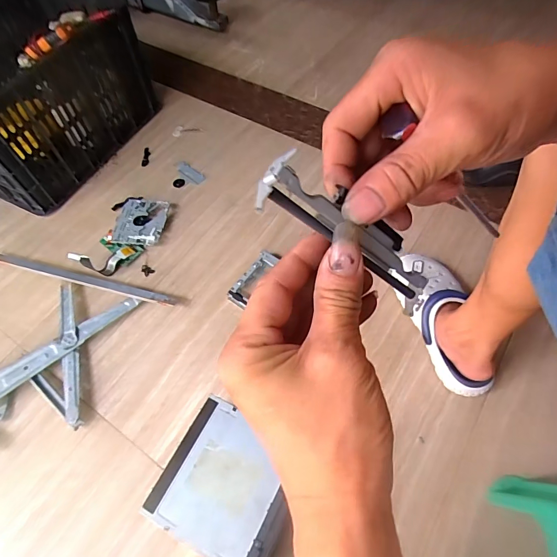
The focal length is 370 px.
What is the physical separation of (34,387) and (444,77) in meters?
0.813

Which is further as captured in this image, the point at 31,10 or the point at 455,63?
the point at 31,10

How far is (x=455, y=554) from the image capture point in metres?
0.574

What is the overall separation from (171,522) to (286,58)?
1465 millimetres

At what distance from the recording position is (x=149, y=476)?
25.15 inches

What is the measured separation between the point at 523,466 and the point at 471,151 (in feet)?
2.168

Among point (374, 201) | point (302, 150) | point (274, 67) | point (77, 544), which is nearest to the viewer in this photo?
point (374, 201)

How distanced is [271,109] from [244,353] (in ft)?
3.535

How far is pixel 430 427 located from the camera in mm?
659

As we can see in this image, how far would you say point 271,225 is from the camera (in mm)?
876

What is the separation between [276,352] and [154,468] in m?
0.593

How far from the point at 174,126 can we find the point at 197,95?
0.149m

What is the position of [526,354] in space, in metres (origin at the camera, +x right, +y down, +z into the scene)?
(0.450, 0.138, 0.679)

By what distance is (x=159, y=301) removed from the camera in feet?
2.536

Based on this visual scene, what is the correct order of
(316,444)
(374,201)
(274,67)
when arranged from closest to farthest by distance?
(316,444), (374,201), (274,67)

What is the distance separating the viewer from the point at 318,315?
0.186 metres

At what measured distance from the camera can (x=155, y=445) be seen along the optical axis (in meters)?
0.666

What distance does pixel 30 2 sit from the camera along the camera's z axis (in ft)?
3.297

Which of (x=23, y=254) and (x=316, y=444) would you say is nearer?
(x=316, y=444)

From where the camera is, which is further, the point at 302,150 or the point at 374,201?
the point at 302,150

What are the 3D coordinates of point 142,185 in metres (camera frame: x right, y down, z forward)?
(-0.354, -0.243, 0.977)

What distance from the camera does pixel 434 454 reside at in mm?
634

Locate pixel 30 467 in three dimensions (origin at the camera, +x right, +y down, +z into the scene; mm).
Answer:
(-441, 337, 666)
